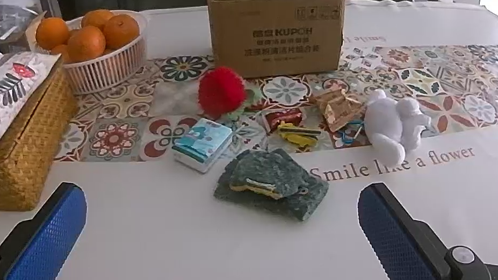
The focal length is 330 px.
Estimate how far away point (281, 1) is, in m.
0.508
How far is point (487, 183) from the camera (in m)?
0.345
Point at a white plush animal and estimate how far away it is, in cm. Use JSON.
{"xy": [394, 125], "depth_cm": 40.4}
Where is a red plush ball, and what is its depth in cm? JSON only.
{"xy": [221, 86], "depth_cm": 48.0}
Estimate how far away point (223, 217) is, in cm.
36.5
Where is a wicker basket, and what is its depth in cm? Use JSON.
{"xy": [6, 176], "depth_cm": 33.7}
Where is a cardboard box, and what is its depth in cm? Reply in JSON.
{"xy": [272, 26], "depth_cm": 53.2}
